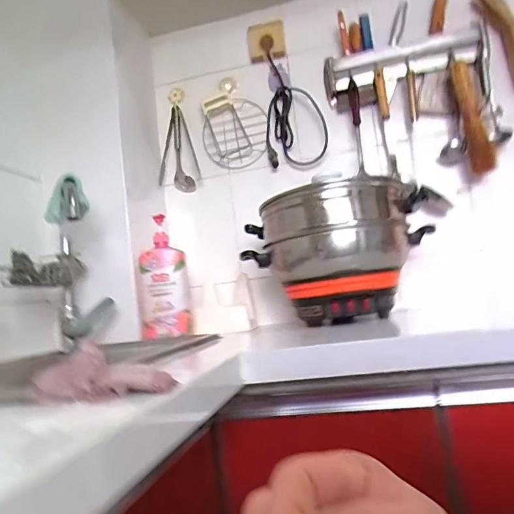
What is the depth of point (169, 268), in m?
0.968
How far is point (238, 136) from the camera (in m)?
1.157
